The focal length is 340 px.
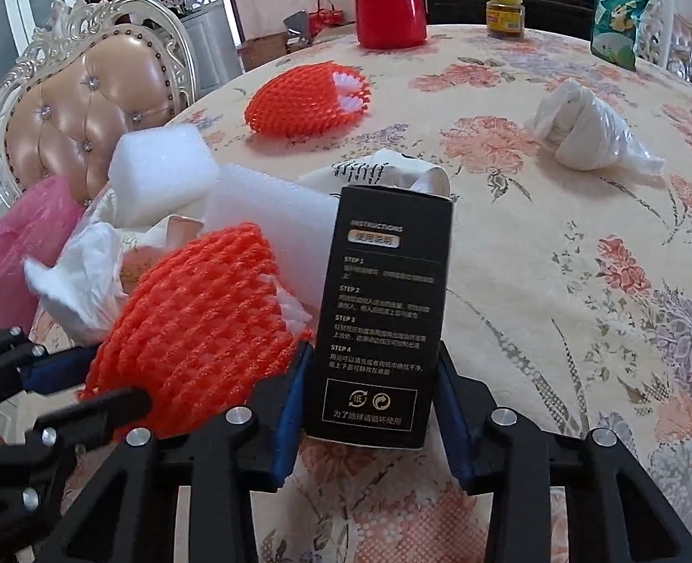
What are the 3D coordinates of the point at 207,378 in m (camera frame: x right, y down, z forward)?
(-0.052, 0.036, 0.117)

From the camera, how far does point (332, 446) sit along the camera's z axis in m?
0.133

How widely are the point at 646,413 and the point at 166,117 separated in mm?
790

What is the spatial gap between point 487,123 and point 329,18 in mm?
3759

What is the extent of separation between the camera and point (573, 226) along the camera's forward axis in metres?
0.187

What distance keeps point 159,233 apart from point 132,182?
0.161ft

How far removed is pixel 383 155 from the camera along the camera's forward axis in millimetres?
179

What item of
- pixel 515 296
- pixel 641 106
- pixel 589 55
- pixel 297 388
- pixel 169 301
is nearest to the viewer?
pixel 297 388

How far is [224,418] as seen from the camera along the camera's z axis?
78 mm

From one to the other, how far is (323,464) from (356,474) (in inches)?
0.57

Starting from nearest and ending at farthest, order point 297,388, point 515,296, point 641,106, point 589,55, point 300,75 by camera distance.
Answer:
point 297,388
point 515,296
point 300,75
point 641,106
point 589,55

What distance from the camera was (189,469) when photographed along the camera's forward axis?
2.63 inches

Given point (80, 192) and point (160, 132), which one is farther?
point (80, 192)

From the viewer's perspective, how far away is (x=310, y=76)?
26.8 cm

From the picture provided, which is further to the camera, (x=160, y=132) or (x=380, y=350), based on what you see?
(x=160, y=132)

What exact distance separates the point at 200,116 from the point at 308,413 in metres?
0.486

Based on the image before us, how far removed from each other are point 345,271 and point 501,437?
2.68 inches

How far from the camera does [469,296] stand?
170mm

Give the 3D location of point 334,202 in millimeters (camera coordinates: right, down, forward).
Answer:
(-5, -35, 148)

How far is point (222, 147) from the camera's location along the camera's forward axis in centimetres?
34.2

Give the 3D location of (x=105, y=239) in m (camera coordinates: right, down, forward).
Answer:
(-0.126, -0.020, 0.145)

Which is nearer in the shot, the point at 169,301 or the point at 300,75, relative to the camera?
the point at 169,301

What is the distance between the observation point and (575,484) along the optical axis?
0.058 meters
